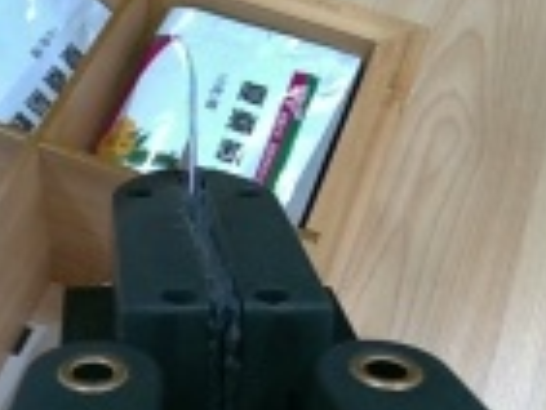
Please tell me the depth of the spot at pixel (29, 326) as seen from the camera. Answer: Somewhere near 223 mm.
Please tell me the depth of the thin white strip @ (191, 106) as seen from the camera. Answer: Somewhere near 226 mm.
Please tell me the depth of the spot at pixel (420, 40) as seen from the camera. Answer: Somewhere near 239 mm.
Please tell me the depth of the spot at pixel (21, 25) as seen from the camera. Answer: Somewhere near 236 mm.
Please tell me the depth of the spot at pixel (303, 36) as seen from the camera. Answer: Somewhere near 243 mm.
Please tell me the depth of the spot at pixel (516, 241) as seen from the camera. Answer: Somewhere near 301 mm.
